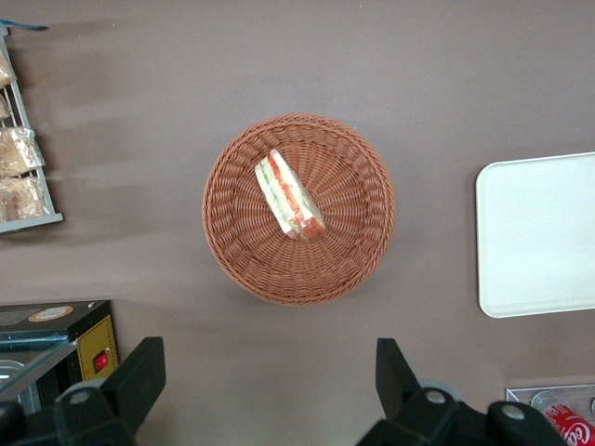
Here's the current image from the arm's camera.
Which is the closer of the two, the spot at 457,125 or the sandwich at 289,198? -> The sandwich at 289,198
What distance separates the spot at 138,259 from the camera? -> 62.2 centimeters
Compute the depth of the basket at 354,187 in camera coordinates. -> 58.0 centimeters
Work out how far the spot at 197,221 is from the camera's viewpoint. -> 60.9 centimeters
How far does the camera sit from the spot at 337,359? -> 64.4 centimeters
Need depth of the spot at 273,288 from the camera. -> 58.2 centimeters
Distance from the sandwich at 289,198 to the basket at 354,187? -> 13.8 centimeters
